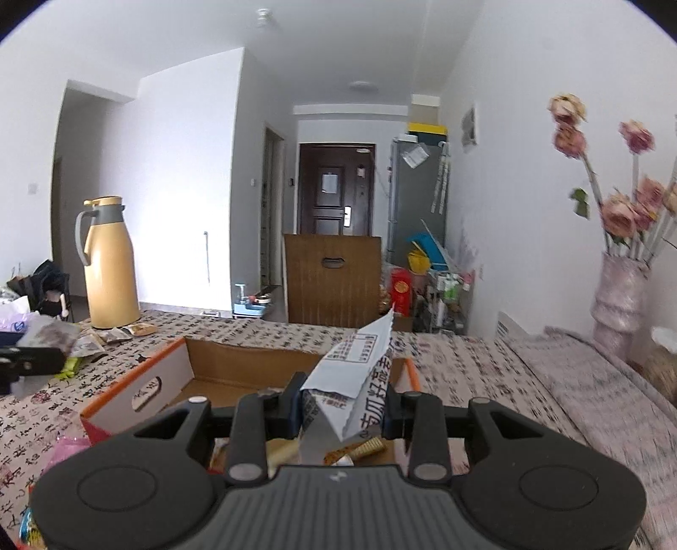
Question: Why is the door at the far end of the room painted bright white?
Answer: The door at the far end is not white; it is dark brown.

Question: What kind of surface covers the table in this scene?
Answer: The table is covered with a light cloth bearing a dark floral pattern.

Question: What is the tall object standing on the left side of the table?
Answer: A yellow jug with a grey handle

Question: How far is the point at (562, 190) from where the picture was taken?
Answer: 86.6 centimetres.

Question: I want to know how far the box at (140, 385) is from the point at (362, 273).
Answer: 101.3 centimetres.

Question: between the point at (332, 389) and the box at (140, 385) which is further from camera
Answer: The box at (140, 385).

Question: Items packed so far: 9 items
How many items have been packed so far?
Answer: 9 items

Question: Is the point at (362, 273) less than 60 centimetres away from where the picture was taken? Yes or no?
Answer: No.

